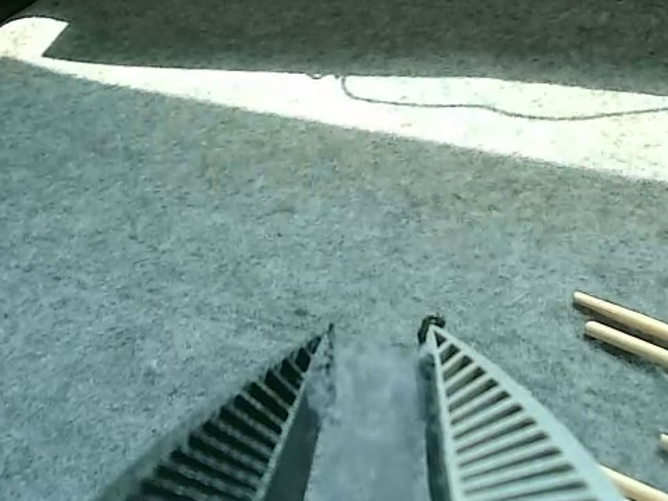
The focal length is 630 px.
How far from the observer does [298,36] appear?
42.4 centimetres

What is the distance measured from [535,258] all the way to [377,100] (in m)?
0.145

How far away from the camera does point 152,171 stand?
1.127ft

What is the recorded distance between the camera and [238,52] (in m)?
0.420

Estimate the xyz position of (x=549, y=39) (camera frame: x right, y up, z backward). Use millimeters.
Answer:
(130, 128, -377)

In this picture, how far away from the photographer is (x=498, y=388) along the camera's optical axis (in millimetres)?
111

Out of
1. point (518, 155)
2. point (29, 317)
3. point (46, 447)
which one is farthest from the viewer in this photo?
point (518, 155)

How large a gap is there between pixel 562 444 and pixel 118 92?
0.379m

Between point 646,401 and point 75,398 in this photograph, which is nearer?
point 646,401

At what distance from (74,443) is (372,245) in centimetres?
14.1

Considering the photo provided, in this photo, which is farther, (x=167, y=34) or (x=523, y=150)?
(x=167, y=34)

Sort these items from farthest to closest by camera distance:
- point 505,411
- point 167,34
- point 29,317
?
1. point 167,34
2. point 29,317
3. point 505,411

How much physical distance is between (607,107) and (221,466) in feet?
0.981

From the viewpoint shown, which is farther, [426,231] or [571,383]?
[426,231]

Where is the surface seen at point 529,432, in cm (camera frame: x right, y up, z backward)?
(3.1, -2.9, -9.8)

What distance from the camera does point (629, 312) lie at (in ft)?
0.756

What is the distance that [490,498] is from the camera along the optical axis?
0.088 m

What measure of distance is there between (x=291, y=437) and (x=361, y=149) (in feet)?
0.788

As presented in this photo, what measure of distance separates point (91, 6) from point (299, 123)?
254mm

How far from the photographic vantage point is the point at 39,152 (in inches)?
14.61

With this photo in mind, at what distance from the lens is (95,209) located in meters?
0.328

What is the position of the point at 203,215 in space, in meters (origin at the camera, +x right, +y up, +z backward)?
(-0.064, 0.018, -0.313)

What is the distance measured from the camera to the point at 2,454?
0.236 meters
